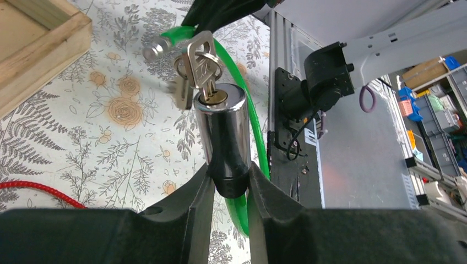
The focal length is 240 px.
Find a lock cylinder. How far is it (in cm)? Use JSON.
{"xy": [222, 119], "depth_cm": 9.9}
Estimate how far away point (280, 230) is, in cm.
4.4
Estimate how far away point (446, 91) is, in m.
3.348
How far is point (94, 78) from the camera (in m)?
0.306
